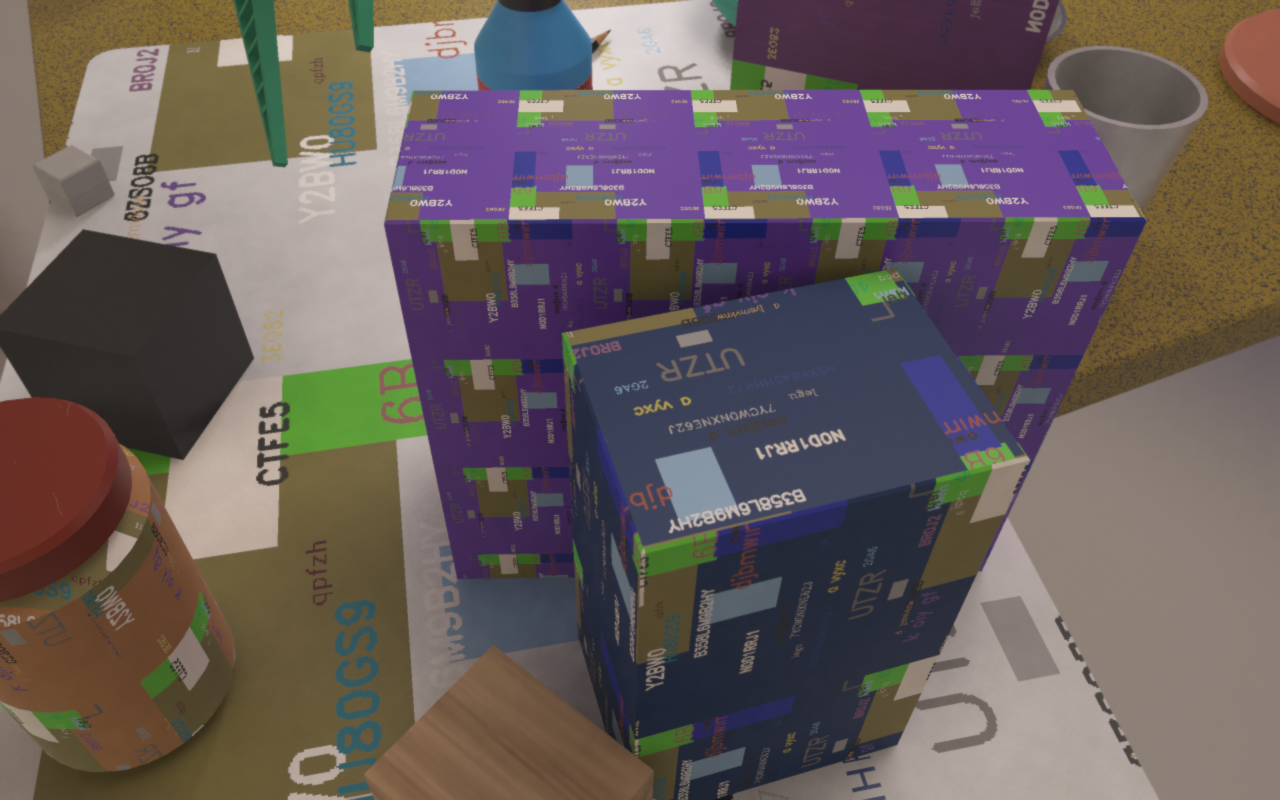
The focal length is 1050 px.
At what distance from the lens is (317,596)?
0.387m

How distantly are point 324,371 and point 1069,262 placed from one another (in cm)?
31.4

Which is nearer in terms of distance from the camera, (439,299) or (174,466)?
(439,299)

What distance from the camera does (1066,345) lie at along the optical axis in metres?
0.309

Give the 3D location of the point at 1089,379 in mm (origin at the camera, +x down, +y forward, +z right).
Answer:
(-9, 477, 205)

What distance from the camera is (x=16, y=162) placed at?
83.89 inches

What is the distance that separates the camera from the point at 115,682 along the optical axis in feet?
0.999

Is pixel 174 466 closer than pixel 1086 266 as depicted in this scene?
No

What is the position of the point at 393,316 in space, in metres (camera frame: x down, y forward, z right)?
(-0.039, 0.488, -0.115)

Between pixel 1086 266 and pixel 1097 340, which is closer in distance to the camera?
pixel 1086 266

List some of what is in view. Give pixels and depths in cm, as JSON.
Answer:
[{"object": "box", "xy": [774, 525], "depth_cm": 22.7}]

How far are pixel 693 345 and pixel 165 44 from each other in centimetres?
53.6

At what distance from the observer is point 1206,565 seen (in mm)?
1524

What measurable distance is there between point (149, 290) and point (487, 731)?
0.230 metres

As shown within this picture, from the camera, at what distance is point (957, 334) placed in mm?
304

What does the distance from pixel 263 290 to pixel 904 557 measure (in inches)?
14.02

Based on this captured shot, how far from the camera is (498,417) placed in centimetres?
32.5

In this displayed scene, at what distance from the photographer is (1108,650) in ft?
4.688
